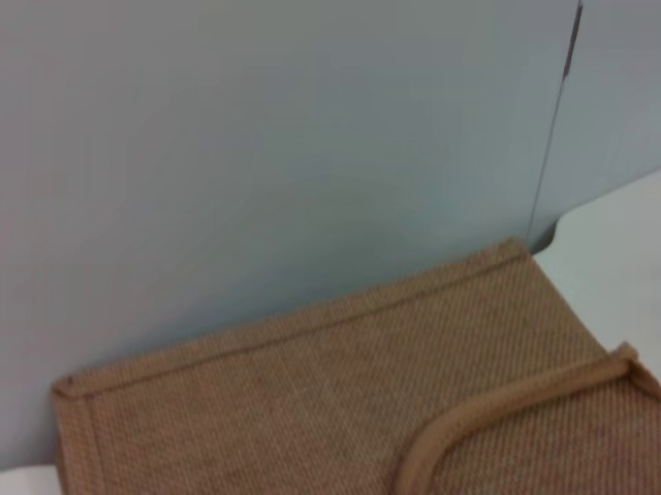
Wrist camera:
Operator: Tell me how far into the scene the point at (478, 388) sits, measured from the camera.
Robot: Approximately 28.6 cm
Operator: Is the distance from the camera to the point at (457, 68) smaller than the distance from the camera to the point at (156, 423)? True or false?
Robot: False
Operator: What's the depth of the point at (357, 118) in this frame?
Robot: Approximately 30.7 cm
